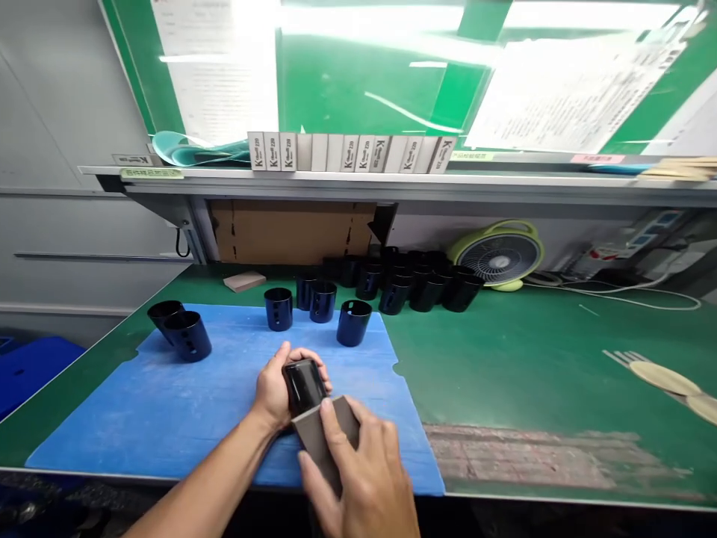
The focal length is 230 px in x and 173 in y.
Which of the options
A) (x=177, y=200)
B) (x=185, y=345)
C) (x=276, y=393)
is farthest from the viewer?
(x=177, y=200)

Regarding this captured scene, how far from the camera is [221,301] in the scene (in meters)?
0.547

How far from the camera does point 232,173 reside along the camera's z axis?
1.195 ft

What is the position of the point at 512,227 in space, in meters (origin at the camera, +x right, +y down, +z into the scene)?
(0.377, -0.138, 0.683)

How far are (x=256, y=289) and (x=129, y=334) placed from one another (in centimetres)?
30.4

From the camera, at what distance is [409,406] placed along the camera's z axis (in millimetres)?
377

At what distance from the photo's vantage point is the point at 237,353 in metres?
0.400

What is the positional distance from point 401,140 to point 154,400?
649mm

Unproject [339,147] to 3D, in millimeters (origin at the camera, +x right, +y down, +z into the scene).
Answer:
(-33, -260, 375)

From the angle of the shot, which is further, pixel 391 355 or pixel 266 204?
pixel 266 204

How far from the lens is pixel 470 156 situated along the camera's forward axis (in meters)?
0.597

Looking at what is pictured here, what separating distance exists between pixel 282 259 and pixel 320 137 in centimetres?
49.5

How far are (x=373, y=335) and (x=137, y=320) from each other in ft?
1.758

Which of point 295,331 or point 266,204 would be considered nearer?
point 295,331

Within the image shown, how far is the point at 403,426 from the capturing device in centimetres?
34.1

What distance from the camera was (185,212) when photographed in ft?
1.871

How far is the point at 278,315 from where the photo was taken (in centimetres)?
44.1

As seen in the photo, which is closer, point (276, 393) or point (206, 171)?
point (276, 393)

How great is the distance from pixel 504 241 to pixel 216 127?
0.785 m

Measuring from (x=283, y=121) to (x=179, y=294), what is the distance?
23.93 inches

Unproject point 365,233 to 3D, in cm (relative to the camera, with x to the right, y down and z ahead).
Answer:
(1.7, -14.9, 76.2)

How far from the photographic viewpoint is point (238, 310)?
1.682ft

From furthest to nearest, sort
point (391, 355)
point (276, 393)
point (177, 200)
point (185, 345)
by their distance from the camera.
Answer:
point (177, 200) > point (391, 355) > point (185, 345) > point (276, 393)
